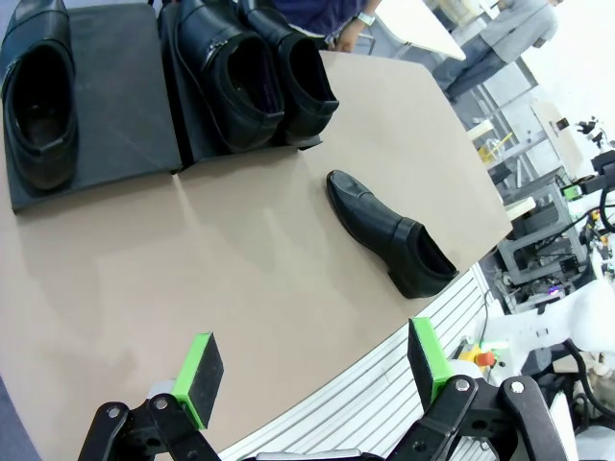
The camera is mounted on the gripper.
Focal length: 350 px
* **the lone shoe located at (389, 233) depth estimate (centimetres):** 53.9
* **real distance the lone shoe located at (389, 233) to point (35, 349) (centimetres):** 51.5
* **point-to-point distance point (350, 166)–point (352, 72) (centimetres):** 28.2
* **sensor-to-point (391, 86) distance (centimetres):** 83.2
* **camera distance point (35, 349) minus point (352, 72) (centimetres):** -47.0
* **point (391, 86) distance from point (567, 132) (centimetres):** 232.5
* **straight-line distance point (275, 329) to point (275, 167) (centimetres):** 25.3
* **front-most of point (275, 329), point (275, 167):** point (275, 329)
